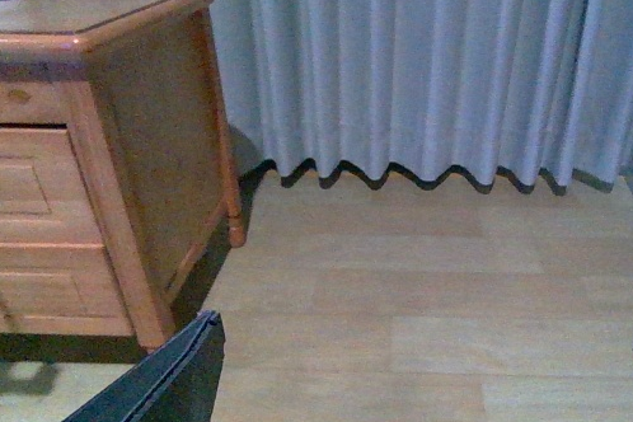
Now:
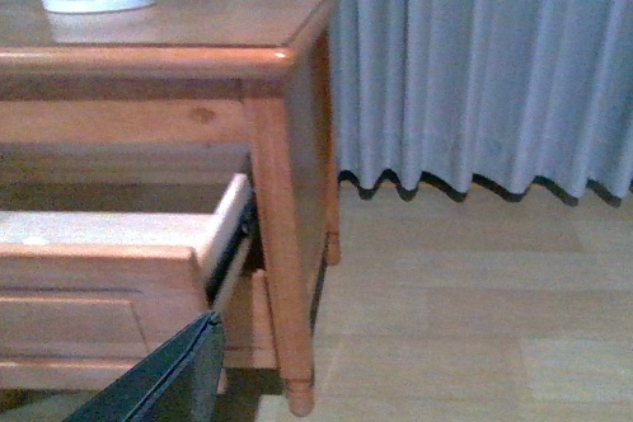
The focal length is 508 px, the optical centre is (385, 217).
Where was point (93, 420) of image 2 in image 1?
on the gripper
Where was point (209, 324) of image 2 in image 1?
on the gripper
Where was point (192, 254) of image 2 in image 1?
moved
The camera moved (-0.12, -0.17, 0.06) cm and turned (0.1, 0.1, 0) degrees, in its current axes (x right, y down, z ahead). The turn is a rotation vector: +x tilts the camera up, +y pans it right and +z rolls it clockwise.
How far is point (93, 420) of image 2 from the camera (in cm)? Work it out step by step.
Match in image 1: it moves with the camera, so can't triangulate
Depth by eye ≈ 7.0 cm
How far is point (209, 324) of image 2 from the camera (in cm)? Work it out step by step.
Match in image 1: it moves with the camera, so can't triangulate
Depth by eye ≈ 9.4 cm
